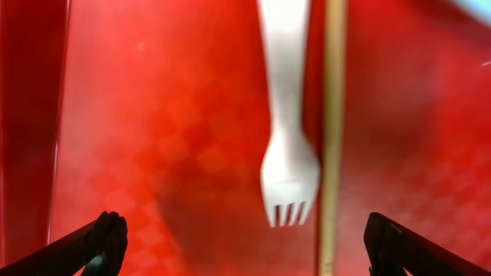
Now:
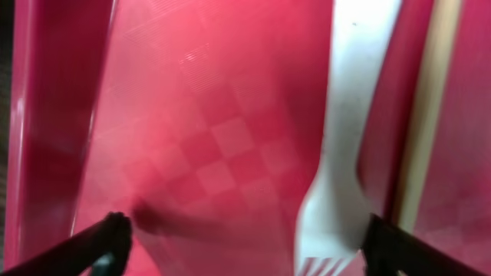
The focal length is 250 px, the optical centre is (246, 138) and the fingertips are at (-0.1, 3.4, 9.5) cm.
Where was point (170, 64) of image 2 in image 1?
[123, 55]
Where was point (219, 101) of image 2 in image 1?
[169, 82]
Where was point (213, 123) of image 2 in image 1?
[166, 102]
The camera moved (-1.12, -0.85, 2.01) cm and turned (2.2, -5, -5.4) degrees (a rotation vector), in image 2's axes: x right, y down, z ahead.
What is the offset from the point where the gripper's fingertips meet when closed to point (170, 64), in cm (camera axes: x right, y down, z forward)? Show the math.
Match in image 1: (123, 55)
Lens distortion: small
Corrected for the turn = (123, 55) rotated by (-2.2, 5, 5.4) degrees = (158, 59)
Disparity in x = 158 - 170 = -12 px
Pixels from centre = 158 - 246 = -88 px
Depth = (focal length * move right - pixels from centre * move ahead) / disparity = (250 * (-1.12) - (-88) * 2.01) / (-12) = (-280 - (-176.88)) / (-12) = -103.12 / (-12) = 8.6 cm
Right of the camera = (x - centre x) * depth / focal length = (170 - 246) * 8.6 / 250 = -2.6 cm
Down from the camera = (y - centre y) * depth / focal length = (64 - 138) * 8.6 / 250 = -2.5 cm
Offset = (right, down, depth) - fingertips = (-2.6, -2.5, 8.6) - (-0.1, 3.4, 9.5) = (-2.5, -5.9, -0.9) cm
Between the fingers? no
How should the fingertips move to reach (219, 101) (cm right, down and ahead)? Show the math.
Match in image 1: (169, 82)
Lens distortion: small
Corrected for the turn = (169, 82) rotated by (-2.2, 5, 5.4) degrees = (198, 87)
Disparity in x = 198 - 219 = -21 px
Pixels from centre = 198 - 246 = -48 px
Depth = (focal length * move right - pixels from centre * move ahead) / disparity = (250 * (-1.12) - (-48) * 2.01) / (-21) = (-280 - (-96.48)) / (-21) = -183.52 / (-21) = 8.7 cm
Right of the camera = (x - centre x) * depth / focal length = (219 - 246) * 8.7 / 250 = -0.9 cm
Down from the camera = (y - centre y) * depth / focal length = (101 - 138) * 8.7 / 250 = -1.3 cm
Offset = (right, down, depth) - fingertips = (-0.9, -1.3, 8.7) - (-0.1, 3.4, 9.5) = (-0.8, -4.7, -0.8) cm
Between the fingers? no
